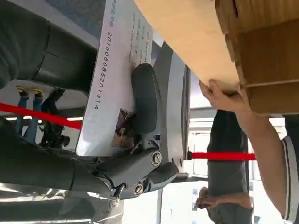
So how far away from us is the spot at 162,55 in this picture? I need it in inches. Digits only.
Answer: 56.4
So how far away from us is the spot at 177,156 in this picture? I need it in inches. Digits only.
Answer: 51.0
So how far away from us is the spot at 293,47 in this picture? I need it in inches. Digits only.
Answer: 7.0
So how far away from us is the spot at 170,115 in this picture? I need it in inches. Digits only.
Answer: 51.5
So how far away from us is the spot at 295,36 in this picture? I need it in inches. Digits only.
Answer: 7.0
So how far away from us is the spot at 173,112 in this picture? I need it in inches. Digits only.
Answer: 52.8
